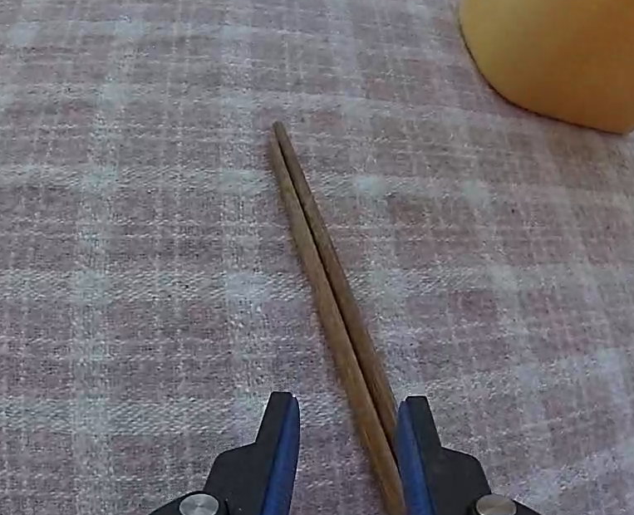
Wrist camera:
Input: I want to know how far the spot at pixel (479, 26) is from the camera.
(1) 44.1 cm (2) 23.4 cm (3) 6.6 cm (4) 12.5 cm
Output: 2
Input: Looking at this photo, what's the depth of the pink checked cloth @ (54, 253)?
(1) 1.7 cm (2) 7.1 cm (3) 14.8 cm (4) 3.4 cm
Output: 3
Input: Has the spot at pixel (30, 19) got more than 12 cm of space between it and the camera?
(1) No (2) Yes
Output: 2
